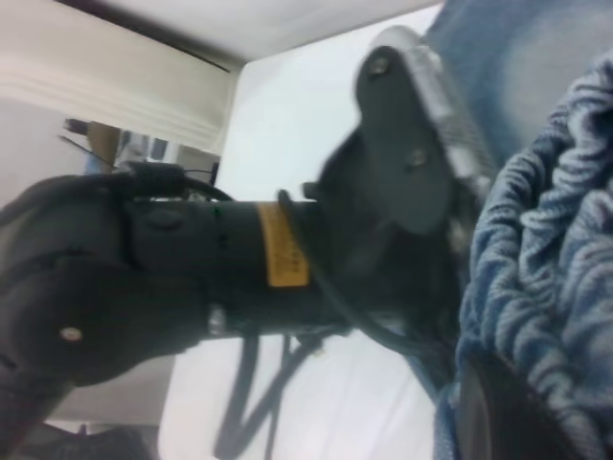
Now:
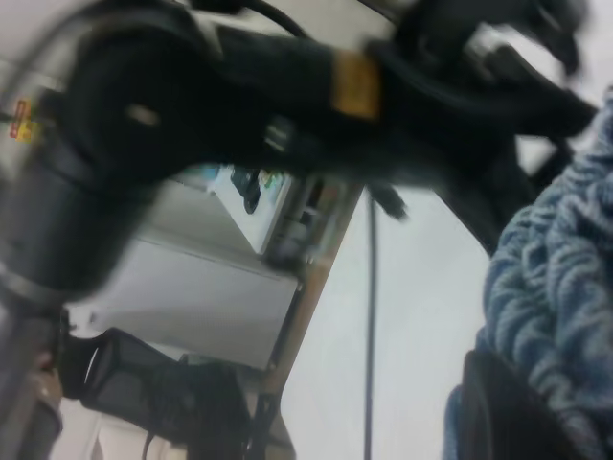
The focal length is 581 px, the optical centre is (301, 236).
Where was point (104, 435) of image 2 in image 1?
out of view
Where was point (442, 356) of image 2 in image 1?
[278, 360]
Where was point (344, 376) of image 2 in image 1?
[208, 401]
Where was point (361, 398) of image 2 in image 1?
[223, 417]
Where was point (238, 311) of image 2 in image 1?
[137, 370]
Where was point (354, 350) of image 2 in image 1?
[215, 374]
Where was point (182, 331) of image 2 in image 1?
[79, 401]
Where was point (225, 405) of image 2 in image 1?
out of view
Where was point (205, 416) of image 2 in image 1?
out of view
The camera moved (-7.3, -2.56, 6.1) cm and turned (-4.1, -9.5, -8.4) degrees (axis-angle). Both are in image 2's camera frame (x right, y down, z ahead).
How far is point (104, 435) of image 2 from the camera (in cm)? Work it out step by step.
Match in image 1: out of view, so can't triangulate
Depth: about 325.0 cm
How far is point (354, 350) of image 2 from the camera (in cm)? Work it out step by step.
Match in image 1: (215, 374)
Lens distortion: small
Without the rotation = (215, 374) rotated by (4.1, 9.5, 8.4) degrees = (296, 323)
Disparity in x = 296 - 354 = -58 px
Pixels from centre = 296 - 301 = -5 px
Depth = (focal length * move right - pixels from centre * move ahead) / disparity = (581 * (-7.3) - (-5) * 6.1) / (-58) = (-4241.3 - (-30.5)) / (-58) = -4210.8 / (-58) = 72.6 cm
